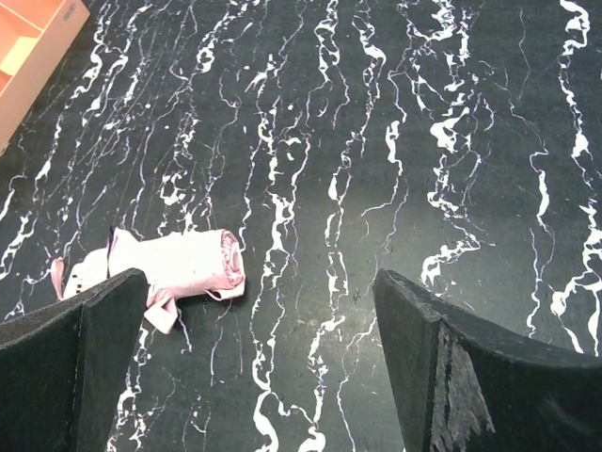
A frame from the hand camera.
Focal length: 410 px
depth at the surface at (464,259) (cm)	38.3
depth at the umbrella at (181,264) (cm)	36.3
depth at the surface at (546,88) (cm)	43.9
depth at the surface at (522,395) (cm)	6.3
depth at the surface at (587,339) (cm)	34.3
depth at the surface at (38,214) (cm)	47.7
